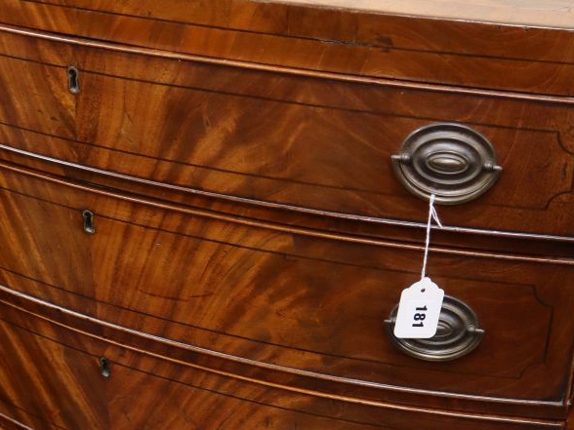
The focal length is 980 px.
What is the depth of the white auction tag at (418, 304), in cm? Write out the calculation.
Opposite edges: (426, 277), (412, 339)
Real size ≈ 6.2 cm
Size in pixels = √((426 - 412)² + (339 - 277)²) = 64 px
Distance = focal length × real size / size in pixels = 980 × 6.2 / 64 = 94.9 cm
